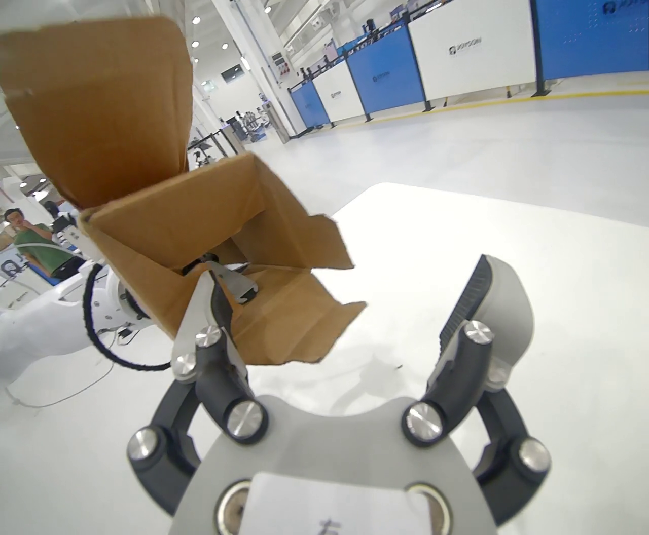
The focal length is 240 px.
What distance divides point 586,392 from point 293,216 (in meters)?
0.331

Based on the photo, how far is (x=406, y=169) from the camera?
2.323 meters

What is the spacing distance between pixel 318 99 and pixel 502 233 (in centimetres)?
584.5

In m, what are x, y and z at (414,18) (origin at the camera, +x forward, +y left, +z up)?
(2.682, -0.960, 2.908)

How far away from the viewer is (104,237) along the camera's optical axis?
8.7cm

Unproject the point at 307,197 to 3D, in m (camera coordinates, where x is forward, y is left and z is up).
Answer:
(2.996, 0.294, 0.810)

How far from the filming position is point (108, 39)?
0.083 meters

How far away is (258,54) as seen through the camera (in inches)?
182.46

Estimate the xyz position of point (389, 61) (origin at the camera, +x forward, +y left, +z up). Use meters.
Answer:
(3.380, -0.816, 2.942)

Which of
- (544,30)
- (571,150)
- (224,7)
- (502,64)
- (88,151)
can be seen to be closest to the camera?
(88,151)

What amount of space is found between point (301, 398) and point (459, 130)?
292.2 cm

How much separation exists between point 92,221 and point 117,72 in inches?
2.50

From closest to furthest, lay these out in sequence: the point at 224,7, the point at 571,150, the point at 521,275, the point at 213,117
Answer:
the point at 521,275
the point at 571,150
the point at 224,7
the point at 213,117

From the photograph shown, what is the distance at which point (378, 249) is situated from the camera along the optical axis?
53.9cm

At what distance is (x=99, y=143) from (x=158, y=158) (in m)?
0.027

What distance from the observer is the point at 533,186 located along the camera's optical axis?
4.731 ft

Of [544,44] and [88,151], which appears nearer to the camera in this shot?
[88,151]

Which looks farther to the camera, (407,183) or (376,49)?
(376,49)

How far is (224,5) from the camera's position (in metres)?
3.943

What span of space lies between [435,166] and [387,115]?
269.2 cm

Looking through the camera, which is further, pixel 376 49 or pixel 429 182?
pixel 376 49

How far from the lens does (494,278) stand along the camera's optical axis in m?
0.082

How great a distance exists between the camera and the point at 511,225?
0.437 meters
